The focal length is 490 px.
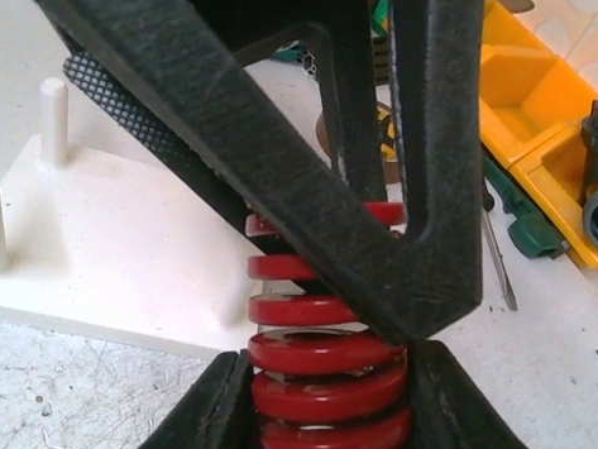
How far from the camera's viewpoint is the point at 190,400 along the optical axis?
0.071m

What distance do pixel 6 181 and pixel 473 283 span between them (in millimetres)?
283

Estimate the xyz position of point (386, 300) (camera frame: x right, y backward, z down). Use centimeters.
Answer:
(1.3, -7.2, 1.1)

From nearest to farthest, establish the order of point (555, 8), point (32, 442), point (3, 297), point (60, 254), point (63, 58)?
point (32, 442), point (3, 297), point (60, 254), point (63, 58), point (555, 8)

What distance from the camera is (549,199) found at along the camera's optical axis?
1.445ft

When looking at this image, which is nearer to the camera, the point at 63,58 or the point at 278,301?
the point at 278,301

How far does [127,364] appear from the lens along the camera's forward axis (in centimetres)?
25.3

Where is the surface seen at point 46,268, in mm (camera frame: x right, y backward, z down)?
(-130, -258, 23)

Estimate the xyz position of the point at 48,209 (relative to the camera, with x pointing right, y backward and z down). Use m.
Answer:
(-0.141, -0.280, -0.009)

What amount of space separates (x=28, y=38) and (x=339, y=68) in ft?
1.169

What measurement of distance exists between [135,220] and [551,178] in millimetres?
368

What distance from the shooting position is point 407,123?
72 millimetres

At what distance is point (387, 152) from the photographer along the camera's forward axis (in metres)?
0.419

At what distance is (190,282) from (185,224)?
0.142ft

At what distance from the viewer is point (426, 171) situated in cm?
7.0

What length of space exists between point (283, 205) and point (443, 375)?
0.122 ft

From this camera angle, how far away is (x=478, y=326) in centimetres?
36.1

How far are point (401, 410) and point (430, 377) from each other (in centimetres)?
1.2

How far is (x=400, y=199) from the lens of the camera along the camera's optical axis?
417 mm

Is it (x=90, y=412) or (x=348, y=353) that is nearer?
(x=348, y=353)

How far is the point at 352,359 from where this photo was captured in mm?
79

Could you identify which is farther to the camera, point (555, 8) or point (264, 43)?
point (555, 8)

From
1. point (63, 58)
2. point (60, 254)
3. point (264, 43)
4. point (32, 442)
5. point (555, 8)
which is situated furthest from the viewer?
point (555, 8)
